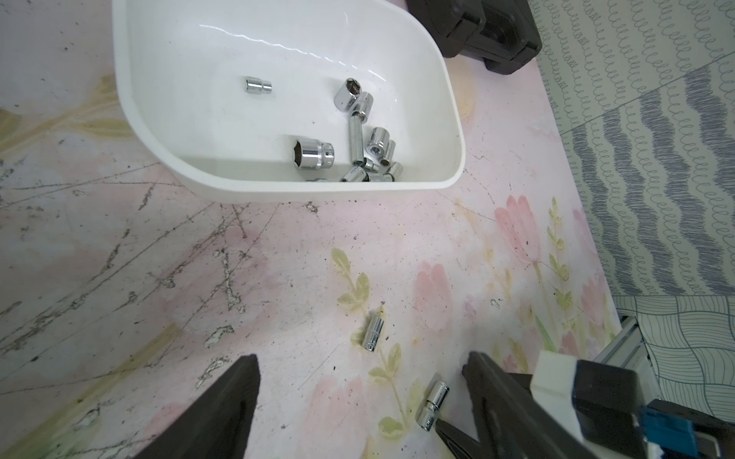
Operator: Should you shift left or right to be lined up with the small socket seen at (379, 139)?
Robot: right
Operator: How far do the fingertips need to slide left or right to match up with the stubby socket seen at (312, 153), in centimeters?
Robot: 4.2 cm to the left
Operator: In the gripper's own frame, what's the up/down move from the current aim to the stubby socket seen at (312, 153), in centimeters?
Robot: 4.0 cm up
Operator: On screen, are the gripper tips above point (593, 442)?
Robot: yes
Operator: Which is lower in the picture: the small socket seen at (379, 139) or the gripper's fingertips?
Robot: the gripper's fingertips
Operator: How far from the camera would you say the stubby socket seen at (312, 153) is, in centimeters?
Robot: 21.4 cm
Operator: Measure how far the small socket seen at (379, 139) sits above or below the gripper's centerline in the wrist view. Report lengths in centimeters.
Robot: 4.2 cm up
